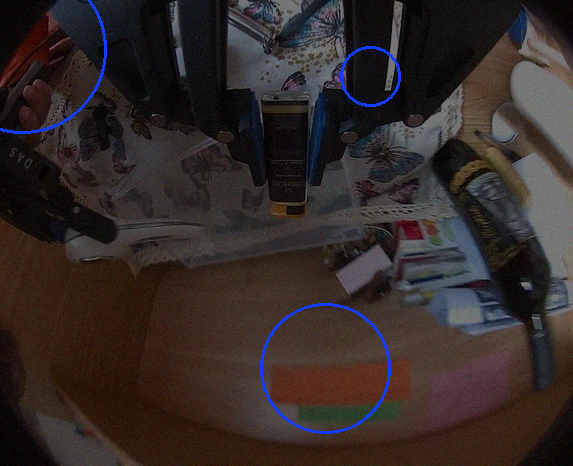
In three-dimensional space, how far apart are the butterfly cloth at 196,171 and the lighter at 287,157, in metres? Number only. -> 0.201
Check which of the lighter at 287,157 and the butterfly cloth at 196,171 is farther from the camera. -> butterfly cloth
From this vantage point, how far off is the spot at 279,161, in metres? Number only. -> 0.104
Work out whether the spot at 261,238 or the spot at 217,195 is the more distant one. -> spot at 261,238
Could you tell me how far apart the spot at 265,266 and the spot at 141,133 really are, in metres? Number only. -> 0.312
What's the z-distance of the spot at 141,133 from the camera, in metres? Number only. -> 0.209
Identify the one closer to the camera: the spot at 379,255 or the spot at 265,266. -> spot at 379,255
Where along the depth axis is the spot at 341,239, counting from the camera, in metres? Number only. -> 0.241
